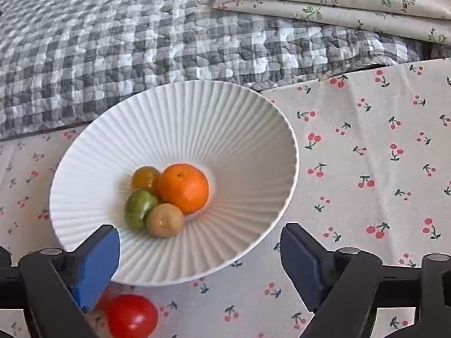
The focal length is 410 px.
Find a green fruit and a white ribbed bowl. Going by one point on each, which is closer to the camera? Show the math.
Green fruit: at (140, 201), depth: about 32.4 cm
White ribbed bowl: at (219, 128), depth: about 38.1 cm
Comparison: 32.4 < 38.1
Answer: green fruit
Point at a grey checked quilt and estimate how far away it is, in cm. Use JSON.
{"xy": [95, 29], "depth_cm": 51.2}
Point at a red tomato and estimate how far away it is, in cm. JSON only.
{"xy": [131, 315], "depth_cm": 26.7}
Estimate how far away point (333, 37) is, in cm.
40.9
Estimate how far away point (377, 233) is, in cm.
28.4
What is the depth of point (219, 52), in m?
0.437
